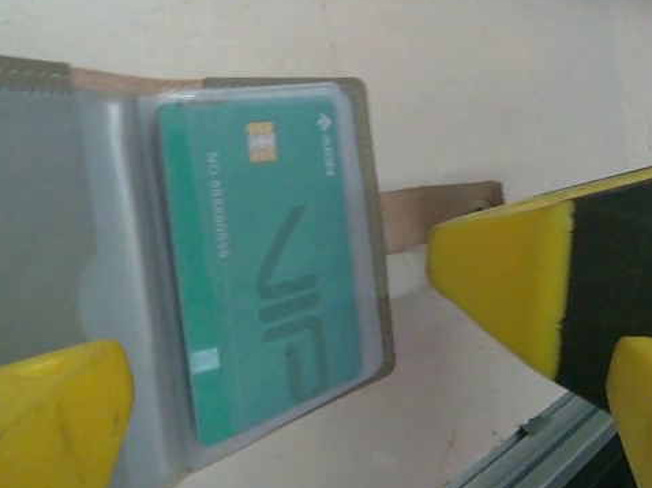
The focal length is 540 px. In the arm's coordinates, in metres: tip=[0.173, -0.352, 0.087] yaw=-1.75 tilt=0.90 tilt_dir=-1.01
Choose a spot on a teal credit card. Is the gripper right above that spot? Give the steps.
Teal credit card: pixel (254, 171)
Spot straight below the gripper: (208, 323)
Gap right in the picture ≈ 0.012 m
Gap up in the picture ≈ 0.040 m
Picture right, in the arm's axes = (cos(yaw), sin(yaw)) = (cos(-1.75), sin(-1.75)) = (-0.178, -0.984)
Picture up, in the arm's axes = (-sin(yaw), cos(yaw)) = (0.984, -0.178)
Move = gap right * picture right + gap up * picture up = 0.012 * (-0.178, -0.984) + 0.040 * (0.984, -0.178) = (0.037, -0.019) m
Target = tip + move = (0.173, -0.352) + (0.037, -0.019) = (0.210, -0.371) m
Length of the move = sqrt(0.037^2 + (-0.019)^2) = 0.042 m
Lined up (within 0.02 m)? 0.042 >= 0.02, so no
